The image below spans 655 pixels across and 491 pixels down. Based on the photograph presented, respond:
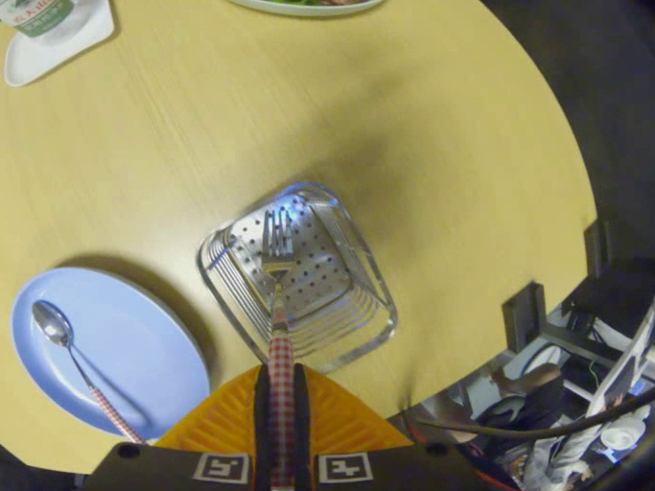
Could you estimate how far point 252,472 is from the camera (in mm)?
58

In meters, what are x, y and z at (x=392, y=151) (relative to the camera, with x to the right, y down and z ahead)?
(0.058, -0.093, 0.257)

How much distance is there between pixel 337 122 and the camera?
0.803 ft

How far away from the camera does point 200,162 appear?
0.750ft

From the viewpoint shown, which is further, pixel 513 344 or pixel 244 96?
pixel 513 344

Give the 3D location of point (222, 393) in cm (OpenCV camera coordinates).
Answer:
(-4.0, 6.8, 10.7)

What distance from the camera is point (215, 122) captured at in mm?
226

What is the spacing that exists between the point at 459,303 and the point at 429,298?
0.127 ft

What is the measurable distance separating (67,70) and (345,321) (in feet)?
1.284

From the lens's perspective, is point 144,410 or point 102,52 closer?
point 102,52

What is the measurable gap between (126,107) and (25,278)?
21.6 cm

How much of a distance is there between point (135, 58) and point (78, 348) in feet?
1.053

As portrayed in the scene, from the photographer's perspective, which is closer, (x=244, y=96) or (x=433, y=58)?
(x=244, y=96)

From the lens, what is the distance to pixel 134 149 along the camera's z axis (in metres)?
0.214

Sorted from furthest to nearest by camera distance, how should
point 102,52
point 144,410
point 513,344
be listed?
point 513,344 > point 144,410 > point 102,52

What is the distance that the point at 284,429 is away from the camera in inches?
3.63

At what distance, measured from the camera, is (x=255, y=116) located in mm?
232

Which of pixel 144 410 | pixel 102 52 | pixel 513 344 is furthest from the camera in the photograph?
pixel 513 344

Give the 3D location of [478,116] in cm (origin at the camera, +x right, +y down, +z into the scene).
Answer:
(15.7, -14.8, 26.9)

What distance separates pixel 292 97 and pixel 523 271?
0.311m

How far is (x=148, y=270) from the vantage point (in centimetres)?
23.1

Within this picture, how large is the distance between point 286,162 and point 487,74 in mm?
259

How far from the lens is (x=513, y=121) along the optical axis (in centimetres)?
27.9
